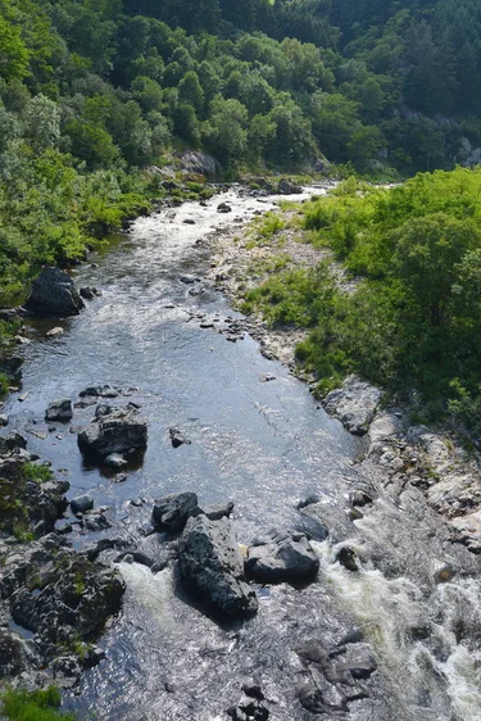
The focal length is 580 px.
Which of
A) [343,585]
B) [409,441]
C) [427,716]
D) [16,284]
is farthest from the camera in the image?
[16,284]

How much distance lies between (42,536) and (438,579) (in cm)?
1300

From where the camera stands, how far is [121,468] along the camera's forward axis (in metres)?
23.7

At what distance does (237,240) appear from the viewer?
57825 millimetres

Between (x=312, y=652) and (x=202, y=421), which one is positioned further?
(x=202, y=421)

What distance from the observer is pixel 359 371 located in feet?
103

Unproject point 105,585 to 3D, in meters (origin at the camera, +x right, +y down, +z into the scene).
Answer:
(-3.90, 6.52, 17.04)

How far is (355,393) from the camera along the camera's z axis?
30.1m

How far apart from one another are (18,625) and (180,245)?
4485 cm

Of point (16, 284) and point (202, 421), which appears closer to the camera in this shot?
point (202, 421)

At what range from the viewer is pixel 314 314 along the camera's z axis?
37.9 metres

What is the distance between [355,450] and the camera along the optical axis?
86.4 feet

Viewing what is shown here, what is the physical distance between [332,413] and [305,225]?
3410 cm

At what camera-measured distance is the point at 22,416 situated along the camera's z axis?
87.2 ft

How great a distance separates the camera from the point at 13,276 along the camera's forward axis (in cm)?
4076

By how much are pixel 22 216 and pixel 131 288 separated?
11751 mm

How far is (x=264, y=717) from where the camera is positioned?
14099 mm

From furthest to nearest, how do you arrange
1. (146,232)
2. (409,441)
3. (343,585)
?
(146,232) → (409,441) → (343,585)

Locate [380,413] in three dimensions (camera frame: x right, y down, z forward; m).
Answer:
(6.77, 2.57, 28.26)

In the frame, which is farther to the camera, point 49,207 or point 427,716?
point 49,207

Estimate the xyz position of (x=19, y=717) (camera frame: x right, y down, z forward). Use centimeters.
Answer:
(-494, 799, 1323)

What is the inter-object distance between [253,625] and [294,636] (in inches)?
48.1

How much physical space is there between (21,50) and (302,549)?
7844cm
